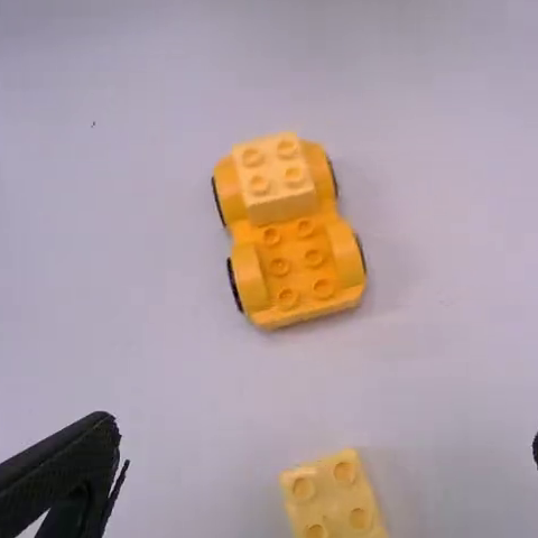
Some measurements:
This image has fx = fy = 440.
What forward distance along the gripper's axis separates the fingertips from the yellow car?
(A) 219 mm (B) 59 mm (C) 420 mm (D) 114 mm
(D) 114 mm
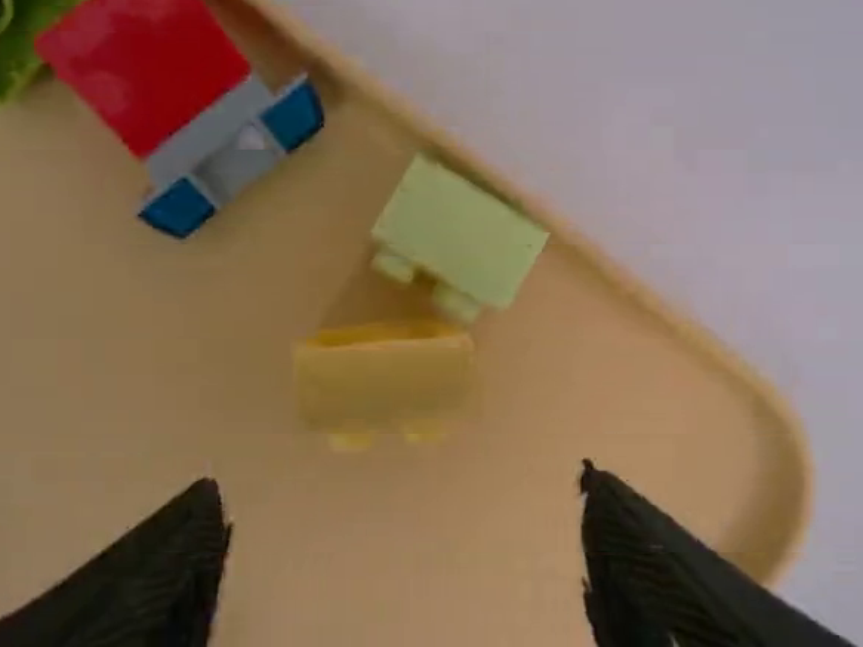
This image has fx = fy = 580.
What forward distance along the gripper's axis separates the fingertips from the pale green block at <440, 221>?
(A) 43 mm (B) 24 mm
(A) 43 mm
